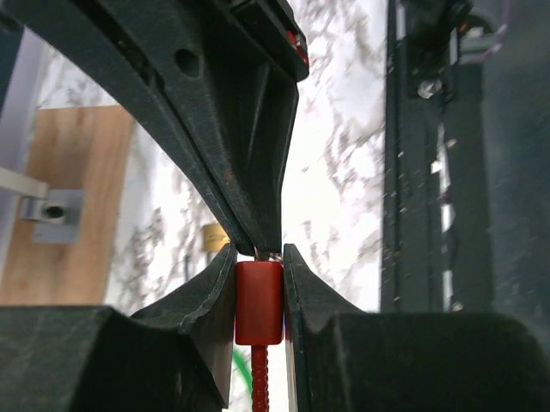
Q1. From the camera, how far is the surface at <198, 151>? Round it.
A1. It's roughly 13 cm from the lens.

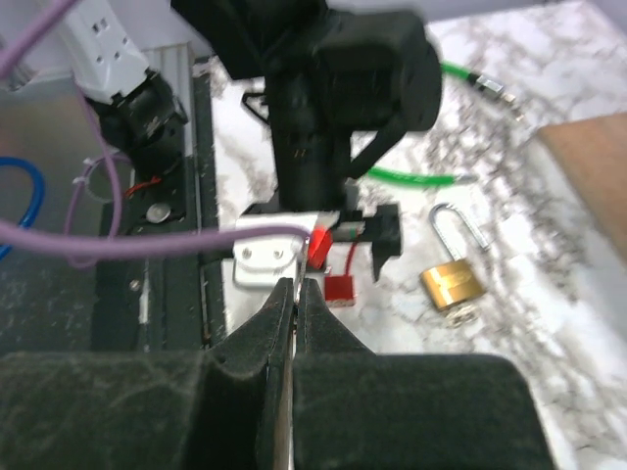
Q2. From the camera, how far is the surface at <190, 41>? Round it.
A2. It's roughly 70 cm from the lens.

